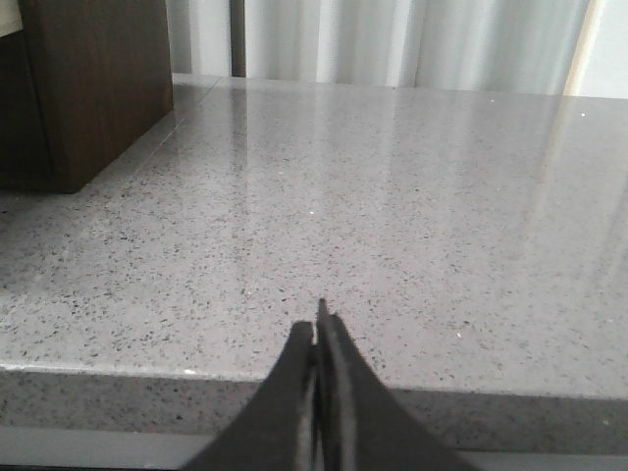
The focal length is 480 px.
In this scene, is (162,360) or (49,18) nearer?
(162,360)

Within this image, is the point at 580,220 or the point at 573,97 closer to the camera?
the point at 580,220

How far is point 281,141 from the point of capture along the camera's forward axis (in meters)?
0.50

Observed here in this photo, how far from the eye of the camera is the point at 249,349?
0.23 m

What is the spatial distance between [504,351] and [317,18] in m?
0.61

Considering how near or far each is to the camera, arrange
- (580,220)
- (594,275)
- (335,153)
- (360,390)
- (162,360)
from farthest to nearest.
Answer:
1. (335,153)
2. (580,220)
3. (594,275)
4. (162,360)
5. (360,390)

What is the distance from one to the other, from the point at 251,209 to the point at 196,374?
0.16 metres

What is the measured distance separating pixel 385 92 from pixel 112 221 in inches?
19.92

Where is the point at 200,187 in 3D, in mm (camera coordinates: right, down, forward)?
(-88, -29, 384)

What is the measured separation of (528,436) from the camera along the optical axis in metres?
0.22

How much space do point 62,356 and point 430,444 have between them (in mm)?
199

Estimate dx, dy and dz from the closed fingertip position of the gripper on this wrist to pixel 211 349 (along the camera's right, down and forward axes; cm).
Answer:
(-4.9, 2.6, 10.9)

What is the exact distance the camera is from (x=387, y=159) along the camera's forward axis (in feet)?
1.53

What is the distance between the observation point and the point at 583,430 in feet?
0.72

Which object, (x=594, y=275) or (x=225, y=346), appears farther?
(x=594, y=275)

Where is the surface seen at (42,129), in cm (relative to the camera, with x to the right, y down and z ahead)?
(-18.2, -6.5, 33.1)

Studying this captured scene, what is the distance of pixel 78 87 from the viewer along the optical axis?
352 mm

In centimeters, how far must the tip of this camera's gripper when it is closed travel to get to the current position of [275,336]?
12.3

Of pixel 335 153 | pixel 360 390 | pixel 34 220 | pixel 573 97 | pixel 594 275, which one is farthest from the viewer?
pixel 573 97

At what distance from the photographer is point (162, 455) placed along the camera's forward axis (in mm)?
233

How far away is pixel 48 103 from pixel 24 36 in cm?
4.2

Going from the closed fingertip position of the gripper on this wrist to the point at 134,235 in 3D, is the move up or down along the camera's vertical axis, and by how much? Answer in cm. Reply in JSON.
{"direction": "up", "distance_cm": 2.5}

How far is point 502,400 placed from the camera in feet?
0.71

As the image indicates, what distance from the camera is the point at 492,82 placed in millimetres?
762

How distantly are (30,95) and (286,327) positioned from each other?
0.23m

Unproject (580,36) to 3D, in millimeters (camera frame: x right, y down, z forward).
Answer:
(398, -277, 720)

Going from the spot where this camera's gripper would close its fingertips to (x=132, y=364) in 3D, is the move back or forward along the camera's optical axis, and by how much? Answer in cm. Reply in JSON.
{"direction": "forward", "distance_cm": 9.8}
